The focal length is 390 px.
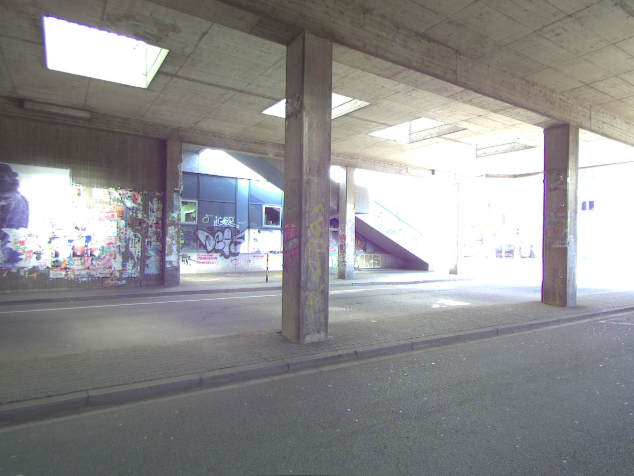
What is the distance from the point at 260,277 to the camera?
14.5 m

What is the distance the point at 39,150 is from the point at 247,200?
8.45 metres

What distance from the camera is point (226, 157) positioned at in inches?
664

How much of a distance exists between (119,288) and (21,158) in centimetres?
420

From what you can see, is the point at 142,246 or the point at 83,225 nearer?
the point at 83,225

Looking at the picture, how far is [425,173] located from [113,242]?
1376 centimetres

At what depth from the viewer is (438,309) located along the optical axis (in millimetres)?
8016

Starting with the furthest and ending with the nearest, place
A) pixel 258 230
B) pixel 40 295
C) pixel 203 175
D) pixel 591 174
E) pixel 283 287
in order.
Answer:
1. pixel 591 174
2. pixel 258 230
3. pixel 203 175
4. pixel 40 295
5. pixel 283 287

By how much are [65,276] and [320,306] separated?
24.3ft

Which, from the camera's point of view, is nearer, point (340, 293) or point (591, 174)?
point (340, 293)

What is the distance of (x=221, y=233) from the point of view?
55.4 feet

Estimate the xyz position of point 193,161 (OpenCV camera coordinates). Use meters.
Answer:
(-5.16, -3.07, 16.08)

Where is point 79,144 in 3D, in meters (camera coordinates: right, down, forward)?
(-6.78, -2.56, 10.88)

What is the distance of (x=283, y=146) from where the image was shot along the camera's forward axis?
551 centimetres

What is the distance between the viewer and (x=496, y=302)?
887cm

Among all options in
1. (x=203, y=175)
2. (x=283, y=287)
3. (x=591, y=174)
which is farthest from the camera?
(x=591, y=174)

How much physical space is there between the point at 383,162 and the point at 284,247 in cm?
1257

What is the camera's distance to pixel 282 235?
5573mm

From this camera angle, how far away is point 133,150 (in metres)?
11.7

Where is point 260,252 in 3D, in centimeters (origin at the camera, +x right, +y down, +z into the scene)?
(-264, 65, 1789)

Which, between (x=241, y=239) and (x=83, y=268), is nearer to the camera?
(x=83, y=268)

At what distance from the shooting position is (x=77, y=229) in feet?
35.6

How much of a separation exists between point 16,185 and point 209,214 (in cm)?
738
